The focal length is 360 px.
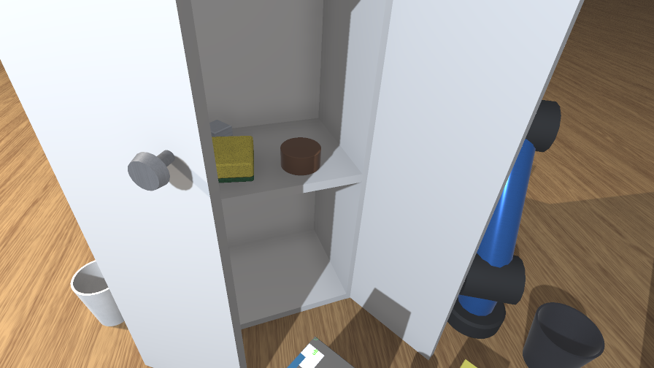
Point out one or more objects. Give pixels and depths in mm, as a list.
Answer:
- cylinder (300, 156): 446 mm
- cup (565, 335): 543 mm

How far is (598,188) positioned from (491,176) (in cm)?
79.7

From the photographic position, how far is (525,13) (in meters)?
0.279

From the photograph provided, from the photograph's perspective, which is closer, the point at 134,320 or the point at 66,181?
the point at 66,181

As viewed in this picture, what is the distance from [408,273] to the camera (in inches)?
19.41

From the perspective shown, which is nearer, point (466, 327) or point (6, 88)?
point (466, 327)

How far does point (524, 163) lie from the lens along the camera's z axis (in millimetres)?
506

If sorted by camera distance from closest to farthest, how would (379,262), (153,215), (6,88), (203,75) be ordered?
(153,215) < (203,75) < (379,262) < (6,88)

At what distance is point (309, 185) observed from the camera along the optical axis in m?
0.449

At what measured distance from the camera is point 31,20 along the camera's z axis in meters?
0.233

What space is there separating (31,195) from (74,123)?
69.7 cm

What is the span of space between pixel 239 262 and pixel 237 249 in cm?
3.3

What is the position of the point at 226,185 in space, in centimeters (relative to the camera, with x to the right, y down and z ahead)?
(-12.0, 0.2, 43.4)

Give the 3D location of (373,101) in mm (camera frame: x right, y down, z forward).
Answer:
(53, -93, 411)

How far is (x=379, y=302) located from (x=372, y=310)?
3.2cm

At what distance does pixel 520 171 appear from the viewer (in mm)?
506

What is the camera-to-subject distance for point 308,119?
0.588 meters

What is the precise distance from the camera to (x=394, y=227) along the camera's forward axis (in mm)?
476
